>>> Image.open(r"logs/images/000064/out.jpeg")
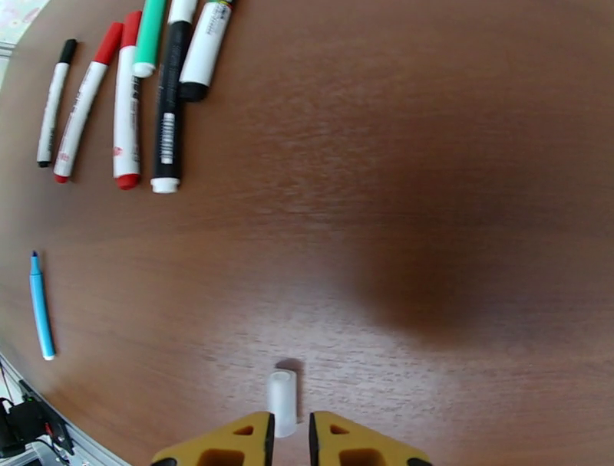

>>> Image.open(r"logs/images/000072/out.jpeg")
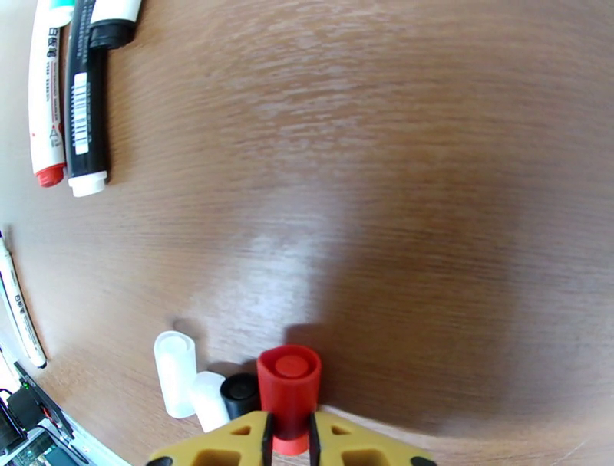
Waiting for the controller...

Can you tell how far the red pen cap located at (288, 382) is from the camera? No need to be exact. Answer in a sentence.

It's about 8 centimeters away.

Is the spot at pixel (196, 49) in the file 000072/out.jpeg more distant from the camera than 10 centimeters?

nope

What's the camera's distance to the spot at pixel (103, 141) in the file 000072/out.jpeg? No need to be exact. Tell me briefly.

About 9 centimeters from the camera.

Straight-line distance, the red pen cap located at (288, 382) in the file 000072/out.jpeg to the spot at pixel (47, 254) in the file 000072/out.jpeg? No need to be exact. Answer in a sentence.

It's about 16 centimeters.

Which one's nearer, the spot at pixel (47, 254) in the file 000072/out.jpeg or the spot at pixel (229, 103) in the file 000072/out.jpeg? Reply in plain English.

The spot at pixel (229, 103) in the file 000072/out.jpeg, by the look of it.

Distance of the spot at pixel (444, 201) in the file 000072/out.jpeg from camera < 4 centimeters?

nope

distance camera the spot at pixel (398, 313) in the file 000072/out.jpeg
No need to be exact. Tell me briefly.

About 8 centimeters.

